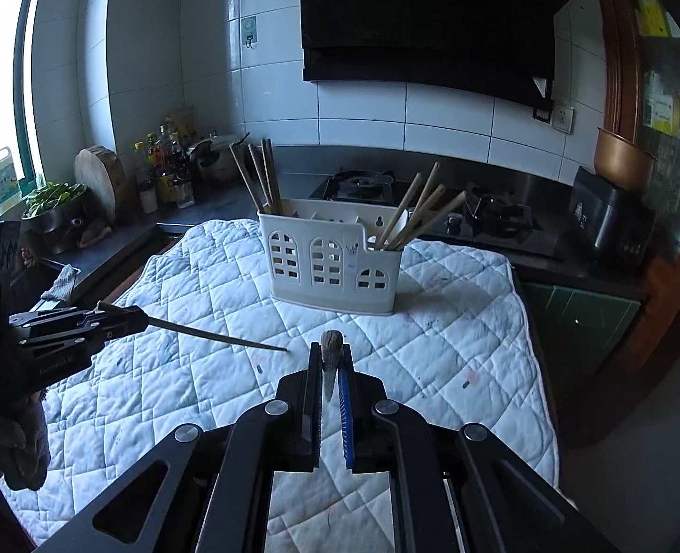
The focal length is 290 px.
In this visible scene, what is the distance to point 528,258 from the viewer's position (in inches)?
23.85

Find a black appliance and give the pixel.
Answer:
(609,219)

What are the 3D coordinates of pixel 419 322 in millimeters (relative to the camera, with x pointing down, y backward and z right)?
(65, -405, 115)

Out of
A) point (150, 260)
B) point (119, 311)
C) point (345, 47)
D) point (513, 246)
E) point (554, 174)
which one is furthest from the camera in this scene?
point (554, 174)

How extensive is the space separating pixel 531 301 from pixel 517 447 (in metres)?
0.49

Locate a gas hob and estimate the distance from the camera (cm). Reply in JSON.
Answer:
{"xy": [365, 183], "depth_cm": 83.9}

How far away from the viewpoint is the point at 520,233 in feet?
2.32

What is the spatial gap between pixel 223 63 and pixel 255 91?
0.22m

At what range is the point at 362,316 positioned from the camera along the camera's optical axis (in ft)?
1.37

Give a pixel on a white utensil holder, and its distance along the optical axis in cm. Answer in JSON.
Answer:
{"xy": [334, 261], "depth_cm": 37.7}

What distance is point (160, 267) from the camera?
506 mm

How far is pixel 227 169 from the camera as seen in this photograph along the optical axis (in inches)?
38.92

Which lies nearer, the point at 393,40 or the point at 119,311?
the point at 119,311

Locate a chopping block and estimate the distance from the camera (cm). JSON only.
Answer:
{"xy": [99, 181], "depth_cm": 65.1}

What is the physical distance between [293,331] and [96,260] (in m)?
0.66

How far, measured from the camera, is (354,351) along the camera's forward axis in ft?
1.18

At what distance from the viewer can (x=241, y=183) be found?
1.01 metres

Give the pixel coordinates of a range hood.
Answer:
(426, 21)

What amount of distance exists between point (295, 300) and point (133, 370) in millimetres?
268

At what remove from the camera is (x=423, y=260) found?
0.53 meters

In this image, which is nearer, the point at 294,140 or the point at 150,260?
the point at 150,260

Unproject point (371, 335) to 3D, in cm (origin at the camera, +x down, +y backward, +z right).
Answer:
(7.9, -38.5, 4.3)
